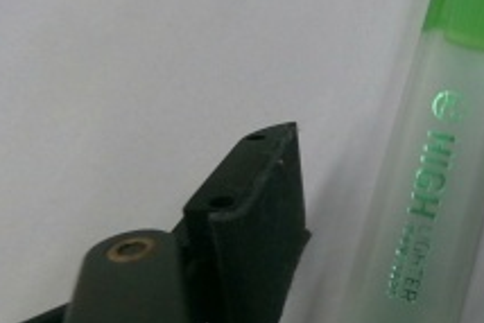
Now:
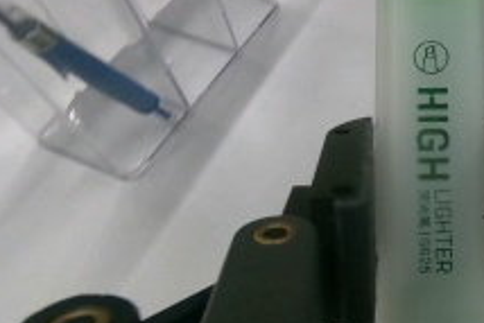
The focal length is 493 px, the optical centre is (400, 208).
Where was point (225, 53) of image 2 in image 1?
out of view
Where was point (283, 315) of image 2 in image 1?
on the gripper
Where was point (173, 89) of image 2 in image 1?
out of view
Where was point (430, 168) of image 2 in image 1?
moved
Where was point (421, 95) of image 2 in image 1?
moved
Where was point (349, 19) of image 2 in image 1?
out of view
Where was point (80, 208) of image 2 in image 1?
out of view
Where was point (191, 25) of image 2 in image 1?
out of view
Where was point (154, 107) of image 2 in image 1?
out of view
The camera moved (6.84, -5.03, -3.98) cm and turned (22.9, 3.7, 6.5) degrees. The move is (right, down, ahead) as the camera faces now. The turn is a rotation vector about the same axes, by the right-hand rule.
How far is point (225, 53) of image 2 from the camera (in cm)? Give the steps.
Match in image 1: out of view, so can't triangulate
Depth by eye ≈ 23.7 cm
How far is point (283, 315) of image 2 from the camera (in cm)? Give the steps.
Match in image 1: it moves with the camera, so can't triangulate
Depth by eye ≈ 6.2 cm
